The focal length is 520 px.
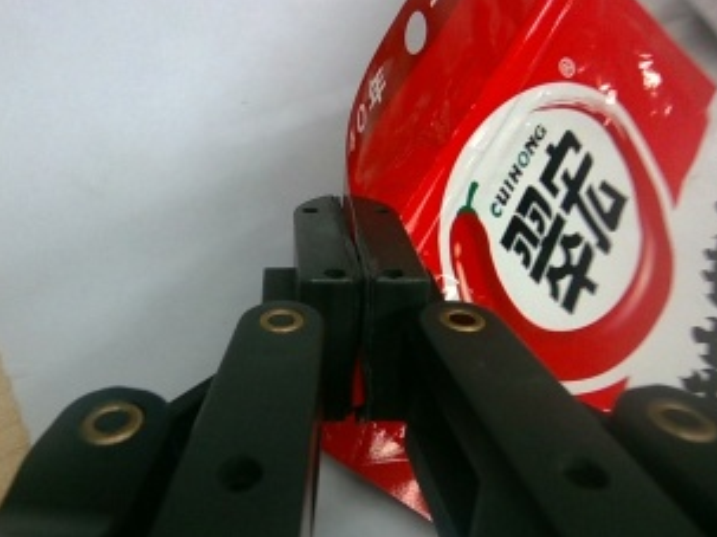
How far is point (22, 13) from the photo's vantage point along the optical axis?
12.5 centimetres

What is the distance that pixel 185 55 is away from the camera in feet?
0.433

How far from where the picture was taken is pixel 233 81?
0.433ft

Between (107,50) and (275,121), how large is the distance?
0.048 m

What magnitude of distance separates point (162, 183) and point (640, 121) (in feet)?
0.434

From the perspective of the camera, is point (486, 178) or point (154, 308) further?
point (486, 178)

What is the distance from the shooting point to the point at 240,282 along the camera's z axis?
112 millimetres

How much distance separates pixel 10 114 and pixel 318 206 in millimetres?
77

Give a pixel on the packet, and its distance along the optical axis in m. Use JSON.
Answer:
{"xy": [564, 218], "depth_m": 0.135}

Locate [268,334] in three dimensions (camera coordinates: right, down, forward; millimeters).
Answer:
(-13, 10, 74)

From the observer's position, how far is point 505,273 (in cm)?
12.4

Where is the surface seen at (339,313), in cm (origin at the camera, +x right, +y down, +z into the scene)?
(-0.3, 0.7, 8.5)

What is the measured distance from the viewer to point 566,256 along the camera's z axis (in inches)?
5.18

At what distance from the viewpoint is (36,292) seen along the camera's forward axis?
10.0cm

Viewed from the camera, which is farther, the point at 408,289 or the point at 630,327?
the point at 630,327

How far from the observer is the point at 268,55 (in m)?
0.138

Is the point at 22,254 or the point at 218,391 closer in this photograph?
the point at 218,391

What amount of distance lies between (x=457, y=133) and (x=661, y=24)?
4.12 inches
